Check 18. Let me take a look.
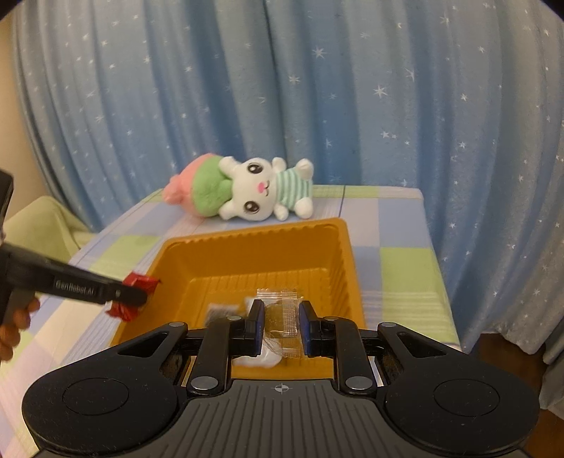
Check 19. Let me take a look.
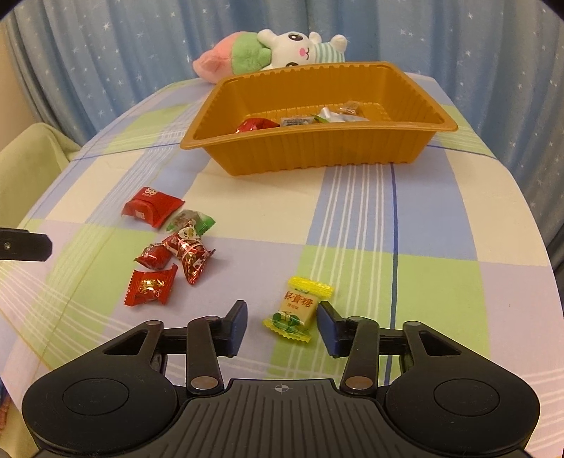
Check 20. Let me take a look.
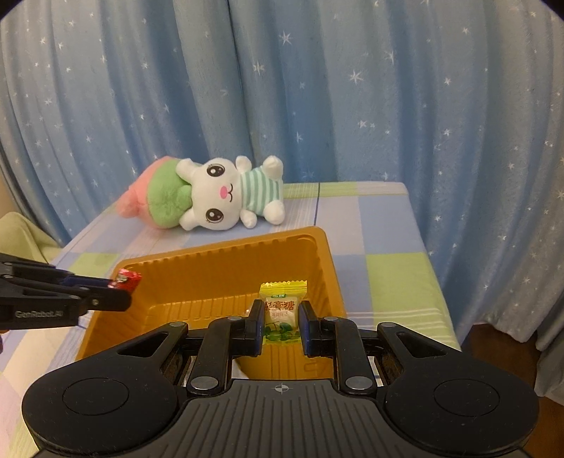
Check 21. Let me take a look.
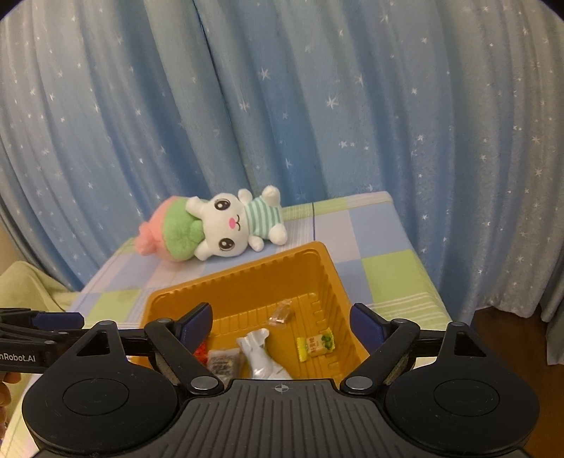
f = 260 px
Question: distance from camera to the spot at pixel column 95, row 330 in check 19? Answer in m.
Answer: 0.182

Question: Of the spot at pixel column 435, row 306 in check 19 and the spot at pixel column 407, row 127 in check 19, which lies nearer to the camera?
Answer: spot at pixel column 435, row 306 in check 19

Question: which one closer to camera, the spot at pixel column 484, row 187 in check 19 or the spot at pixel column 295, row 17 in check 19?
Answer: spot at pixel column 484, row 187 in check 19

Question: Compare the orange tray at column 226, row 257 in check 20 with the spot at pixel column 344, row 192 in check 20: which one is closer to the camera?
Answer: orange tray at column 226, row 257 in check 20

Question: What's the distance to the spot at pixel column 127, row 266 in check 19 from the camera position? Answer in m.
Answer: 0.225

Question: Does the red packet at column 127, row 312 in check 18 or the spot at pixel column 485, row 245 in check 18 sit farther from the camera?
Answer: spot at pixel column 485, row 245 in check 18

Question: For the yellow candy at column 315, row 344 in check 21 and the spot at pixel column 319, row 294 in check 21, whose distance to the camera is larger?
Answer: spot at pixel column 319, row 294 in check 21

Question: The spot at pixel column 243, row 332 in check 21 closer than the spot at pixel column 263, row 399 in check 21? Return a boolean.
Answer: false

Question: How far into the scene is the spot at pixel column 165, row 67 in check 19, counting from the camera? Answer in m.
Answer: 0.713

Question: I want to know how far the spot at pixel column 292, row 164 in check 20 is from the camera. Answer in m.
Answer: 0.639

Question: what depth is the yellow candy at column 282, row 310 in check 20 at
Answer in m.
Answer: 0.140

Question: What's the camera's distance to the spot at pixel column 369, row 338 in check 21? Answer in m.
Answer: 0.104

